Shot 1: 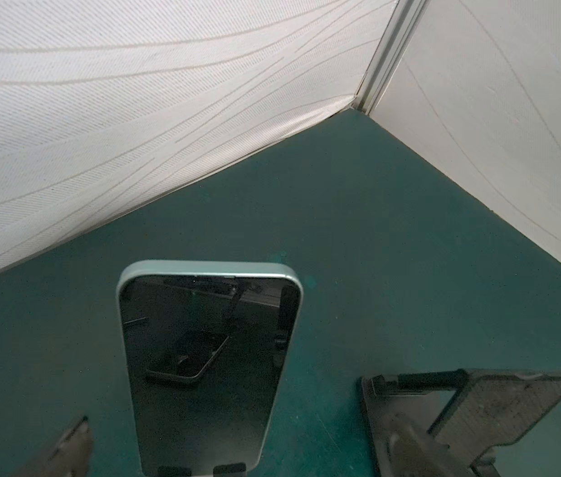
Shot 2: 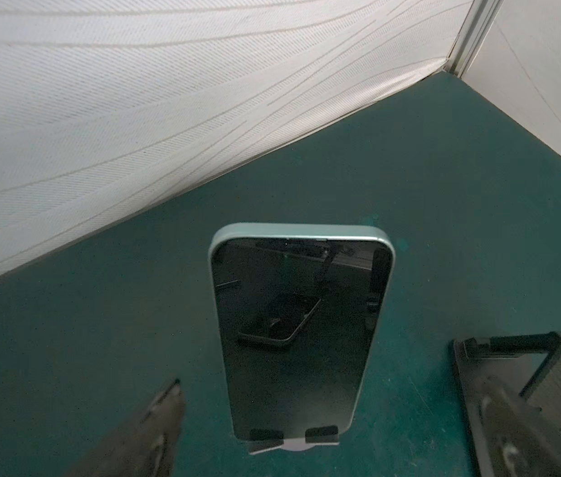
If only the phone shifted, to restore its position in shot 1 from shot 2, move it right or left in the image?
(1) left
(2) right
(1)
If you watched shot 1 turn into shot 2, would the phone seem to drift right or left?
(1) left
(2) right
(2)
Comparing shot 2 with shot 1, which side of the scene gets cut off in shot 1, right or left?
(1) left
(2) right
(1)
